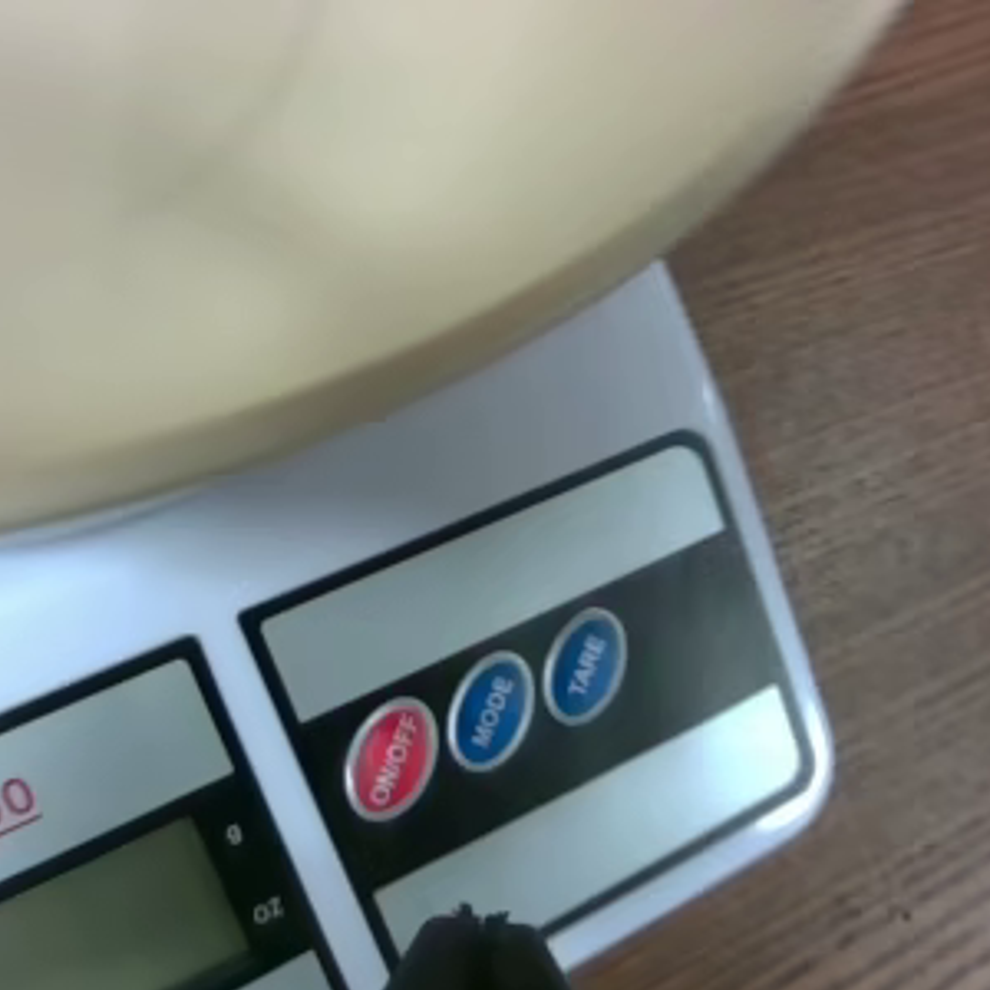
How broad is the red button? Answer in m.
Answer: 0.011 meters.
